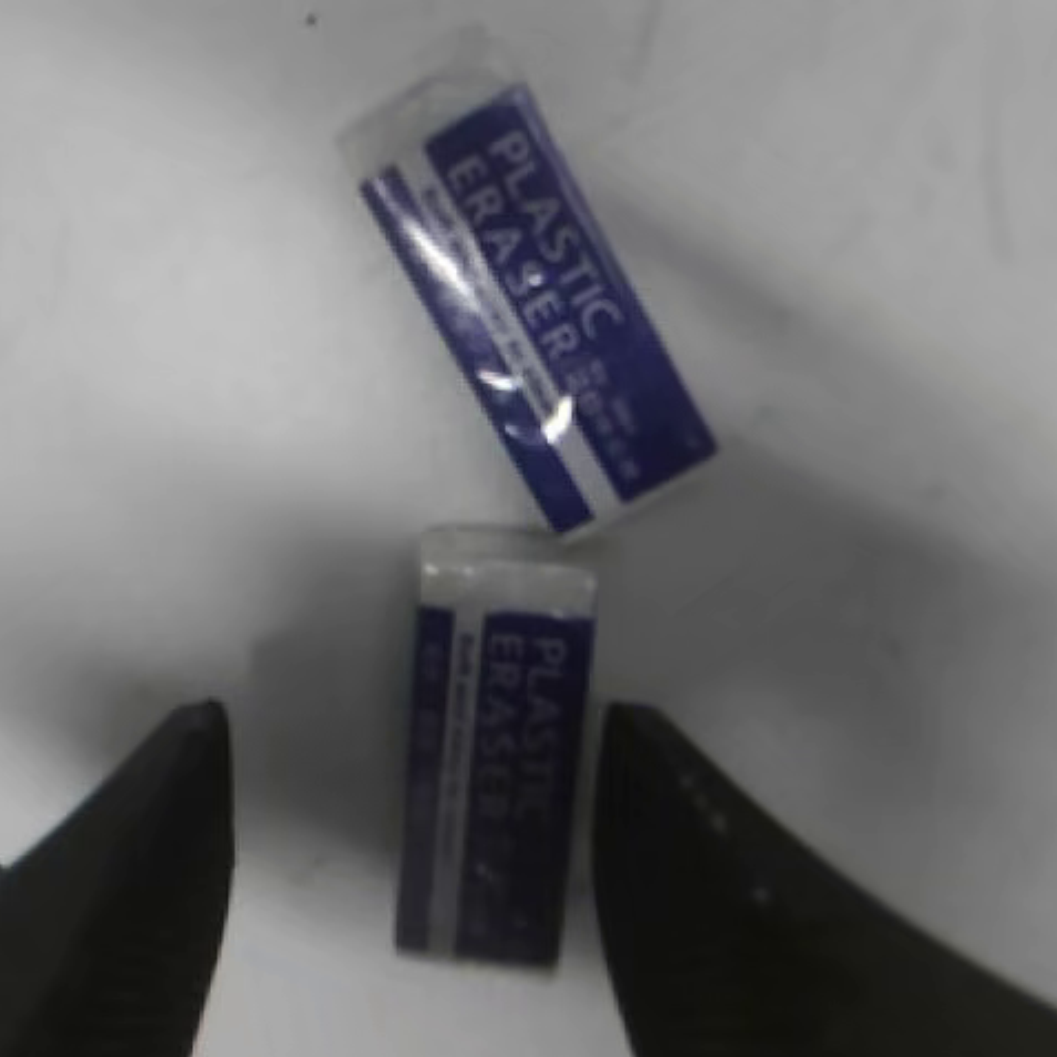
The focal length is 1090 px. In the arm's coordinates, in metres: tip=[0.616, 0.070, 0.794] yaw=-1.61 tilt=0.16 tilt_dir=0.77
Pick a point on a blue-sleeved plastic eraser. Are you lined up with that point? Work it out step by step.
Blue-sleeved plastic eraser: at (497, 765)
Going straight down, the gripper lands at: (416, 781)
Offset right in the image ~ 0.009 m
Offset up in the image ~ 0.003 m
Image right, in the arm's axes = (cos(yaw), sin(yaw)) = (cos(-1.61), sin(-1.61)) = (-0.039, -0.999)
Image up, in the arm's axes = (-sin(yaw), cos(yaw)) = (0.999, -0.039)
Move = offset right * image right + offset up * image up = 0.009 * (-0.039, -0.999) + 0.003 * (0.999, -0.039) = (0.003, -0.009) m
Target = tip + move = (0.616, 0.070) + (0.003, -0.009) = (0.619, 0.061) m
Length of the move = sqrt(0.003**2 + (-0.009)**2) = 0.009 m
Lined up (within 0.02 m)? 0.009 < 0.02, so yes
